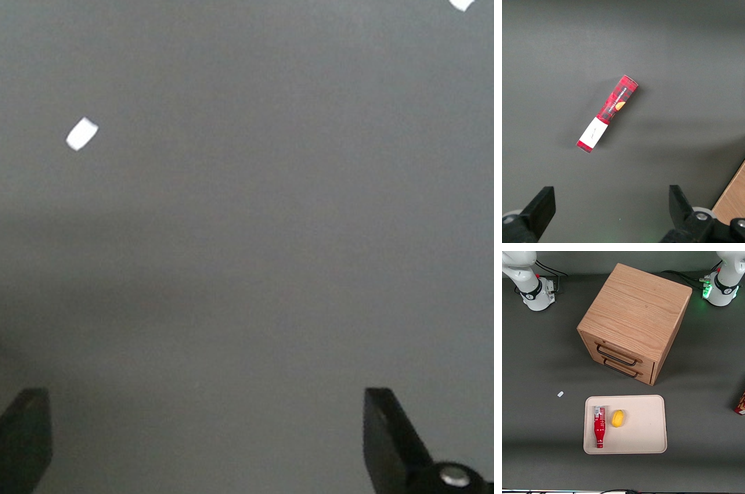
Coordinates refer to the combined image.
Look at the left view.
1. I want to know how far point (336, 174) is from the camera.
approximately 526 mm
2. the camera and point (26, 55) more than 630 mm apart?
no
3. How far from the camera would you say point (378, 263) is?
approximately 555 mm
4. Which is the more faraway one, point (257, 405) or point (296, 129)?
point (257, 405)
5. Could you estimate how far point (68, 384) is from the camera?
approximately 585 mm
